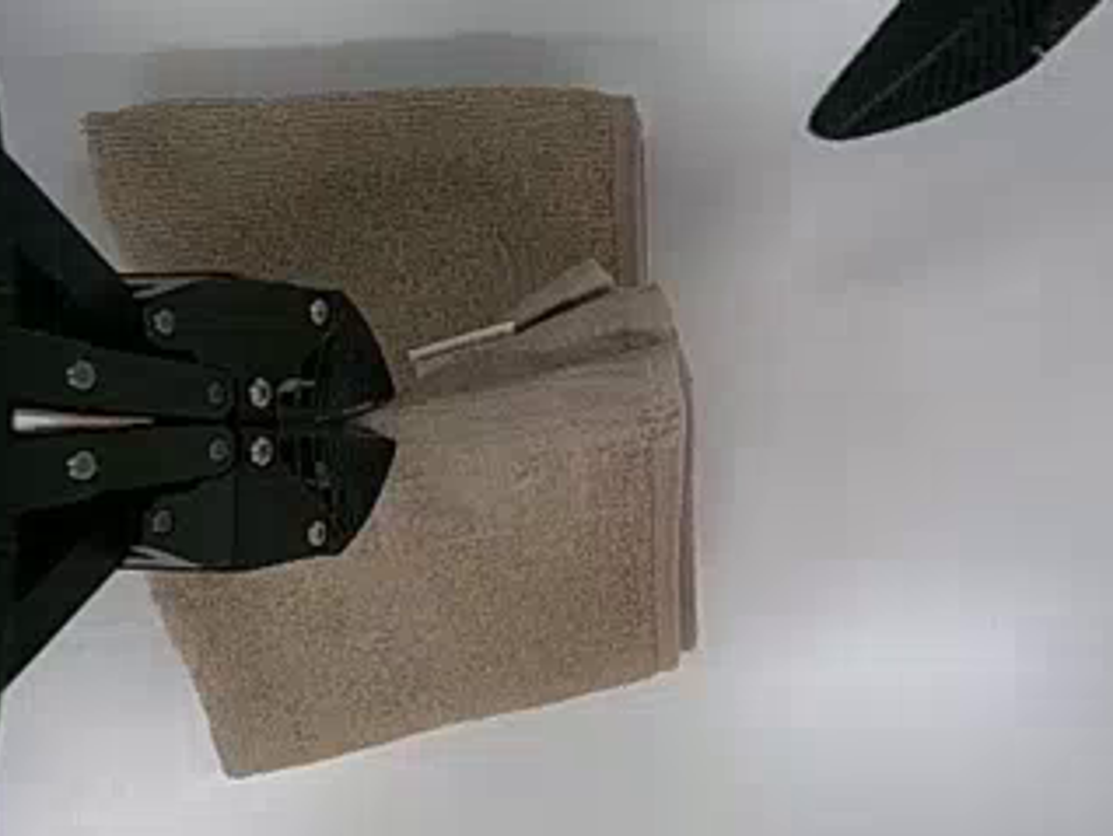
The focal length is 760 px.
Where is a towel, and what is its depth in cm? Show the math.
Location: (488, 561)
Endpoints: (362, 97), (453, 720)
Apparent size = sqrt((453 - 362)^2 + (720 - 97)^2) = 630 px
Physical size: about 21.0 cm
Depth = focal length * physical size / apparent size = 760 * 21.0 / 630 = 25.3 cm
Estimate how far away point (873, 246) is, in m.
0.317
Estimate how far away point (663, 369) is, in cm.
22.1
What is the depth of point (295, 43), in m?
0.248
